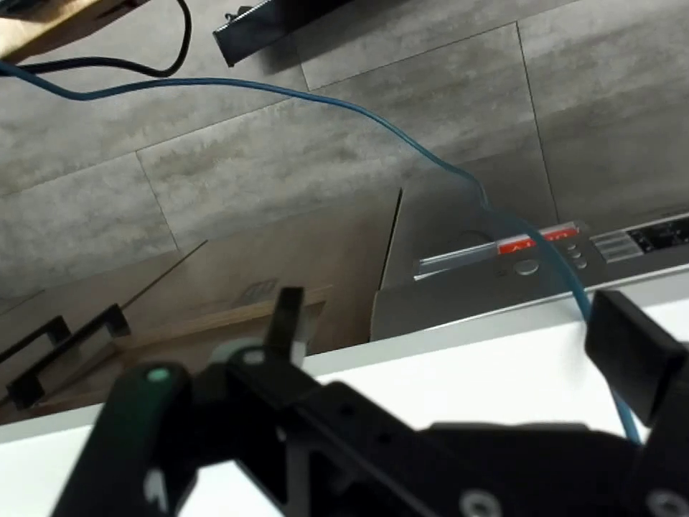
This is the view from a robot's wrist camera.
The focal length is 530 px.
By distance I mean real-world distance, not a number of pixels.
The point at (x=120, y=155) and the point at (x=170, y=277) are 444mm apart.
In camera coordinates, the point at (x=47, y=95) has a depth of 1251mm.
Between the point at (x=170, y=277) and the point at (x=343, y=136), the greater distance from the camera belongs to the point at (x=343, y=136).
The estimated depth of the point at (x=120, y=155) from the camera is 1277mm.
The distance between the lens and the point at (x=187, y=151) is 1247mm.
The distance from the camera to the point at (x=66, y=298) is 1120mm.
Measured in 3D, the distance from the point at (x=343, y=136) to the point at (x=387, y=168) is 121mm.
Relative to the camera, the point at (x=387, y=168) sits at a depth of 1179mm.
